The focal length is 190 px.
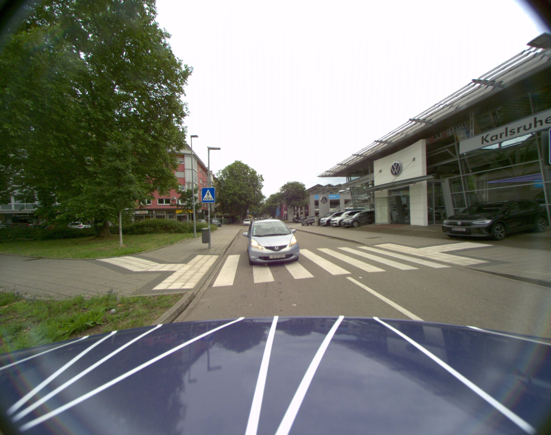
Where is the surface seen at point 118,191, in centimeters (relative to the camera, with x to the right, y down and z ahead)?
(-805, -146, 984)

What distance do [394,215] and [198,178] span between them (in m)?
41.5

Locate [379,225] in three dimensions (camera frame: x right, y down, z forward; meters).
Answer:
(9.34, 0.49, 17.55)

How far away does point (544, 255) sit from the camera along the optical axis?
20.1ft

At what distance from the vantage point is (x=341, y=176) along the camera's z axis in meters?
28.8

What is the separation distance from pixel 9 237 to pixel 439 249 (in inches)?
1147

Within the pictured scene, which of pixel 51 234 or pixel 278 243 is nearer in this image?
pixel 278 243

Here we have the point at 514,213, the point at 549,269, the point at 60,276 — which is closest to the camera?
the point at 549,269

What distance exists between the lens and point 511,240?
8353 mm

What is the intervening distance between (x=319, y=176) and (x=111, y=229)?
84.0 feet

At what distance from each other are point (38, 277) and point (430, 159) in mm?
23262

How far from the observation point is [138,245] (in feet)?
40.0

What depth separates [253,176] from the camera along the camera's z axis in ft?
166

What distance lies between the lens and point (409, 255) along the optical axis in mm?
7547

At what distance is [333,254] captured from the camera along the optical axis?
8343 mm

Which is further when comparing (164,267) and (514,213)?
(514,213)

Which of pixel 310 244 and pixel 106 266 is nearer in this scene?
pixel 106 266

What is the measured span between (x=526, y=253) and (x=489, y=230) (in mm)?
1561

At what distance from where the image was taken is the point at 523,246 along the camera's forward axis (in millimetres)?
7338

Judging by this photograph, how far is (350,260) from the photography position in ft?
23.2

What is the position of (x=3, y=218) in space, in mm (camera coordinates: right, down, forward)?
(-41044, -207, 29110)

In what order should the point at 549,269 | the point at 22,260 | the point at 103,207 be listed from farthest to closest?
1. the point at 103,207
2. the point at 22,260
3. the point at 549,269

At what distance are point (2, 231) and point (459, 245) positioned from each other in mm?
31726
